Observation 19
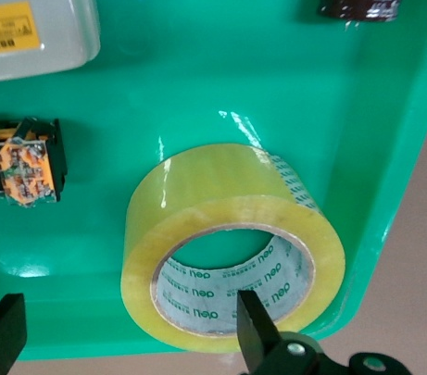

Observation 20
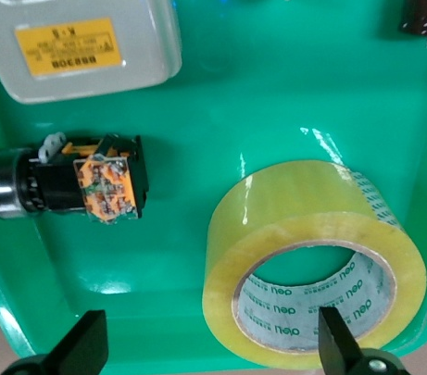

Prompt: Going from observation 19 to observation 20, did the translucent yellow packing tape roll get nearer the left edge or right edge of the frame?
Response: Right edge.

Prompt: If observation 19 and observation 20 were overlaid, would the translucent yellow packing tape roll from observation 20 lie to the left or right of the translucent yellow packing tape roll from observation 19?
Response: Right.

